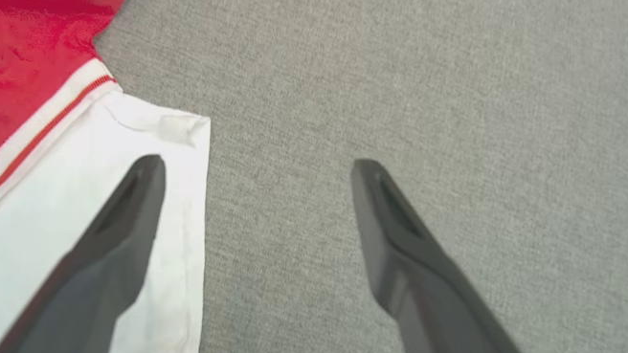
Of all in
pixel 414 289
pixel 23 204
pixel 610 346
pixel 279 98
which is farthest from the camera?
pixel 610 346

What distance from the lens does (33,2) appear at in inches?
7.45

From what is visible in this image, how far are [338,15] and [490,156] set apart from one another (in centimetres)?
11.1

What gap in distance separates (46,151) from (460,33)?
232mm

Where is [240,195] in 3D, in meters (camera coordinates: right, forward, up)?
(-0.035, 0.222, -0.009)

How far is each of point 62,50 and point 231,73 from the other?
8.1 cm

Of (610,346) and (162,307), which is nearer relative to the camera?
(162,307)

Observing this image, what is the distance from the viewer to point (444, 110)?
264 mm

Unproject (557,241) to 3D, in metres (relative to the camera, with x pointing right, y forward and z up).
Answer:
(0.125, 0.271, -0.033)

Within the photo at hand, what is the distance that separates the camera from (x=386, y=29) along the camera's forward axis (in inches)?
10.40

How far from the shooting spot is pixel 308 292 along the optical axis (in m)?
0.225

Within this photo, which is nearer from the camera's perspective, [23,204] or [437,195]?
[23,204]

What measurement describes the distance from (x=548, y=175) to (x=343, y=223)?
123mm

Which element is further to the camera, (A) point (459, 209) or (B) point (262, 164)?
(A) point (459, 209)

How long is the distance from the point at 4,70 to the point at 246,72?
0.376 feet

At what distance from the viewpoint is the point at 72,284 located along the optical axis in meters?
0.068

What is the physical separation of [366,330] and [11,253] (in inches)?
6.40

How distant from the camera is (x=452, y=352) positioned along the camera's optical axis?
7.2 cm

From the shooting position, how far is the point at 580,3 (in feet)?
1.040

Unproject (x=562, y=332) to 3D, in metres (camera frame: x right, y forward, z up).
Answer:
(0.121, 0.260, -0.076)

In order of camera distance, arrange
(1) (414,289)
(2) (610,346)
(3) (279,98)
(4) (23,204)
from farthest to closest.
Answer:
(2) (610,346) → (3) (279,98) → (4) (23,204) → (1) (414,289)

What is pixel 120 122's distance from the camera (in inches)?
8.09

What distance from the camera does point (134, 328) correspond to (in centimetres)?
20.3
